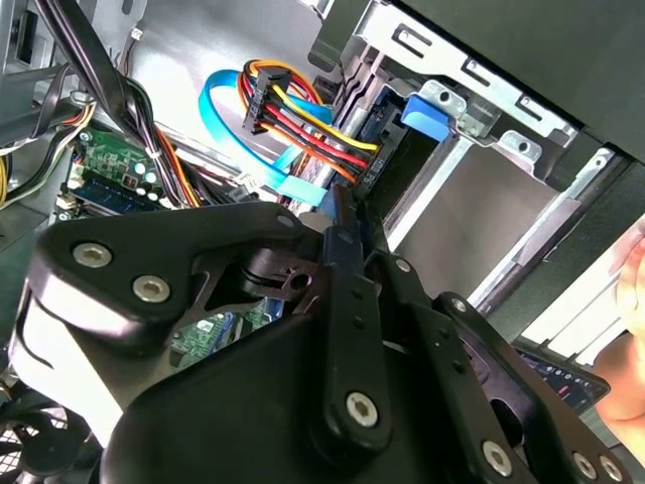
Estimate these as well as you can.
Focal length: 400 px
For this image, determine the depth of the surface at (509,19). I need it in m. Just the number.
0.113
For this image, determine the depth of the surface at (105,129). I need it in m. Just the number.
0.289
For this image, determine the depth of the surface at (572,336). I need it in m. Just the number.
0.397
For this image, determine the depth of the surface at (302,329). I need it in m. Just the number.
0.086
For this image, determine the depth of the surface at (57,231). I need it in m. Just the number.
0.072
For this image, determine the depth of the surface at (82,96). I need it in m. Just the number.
0.240
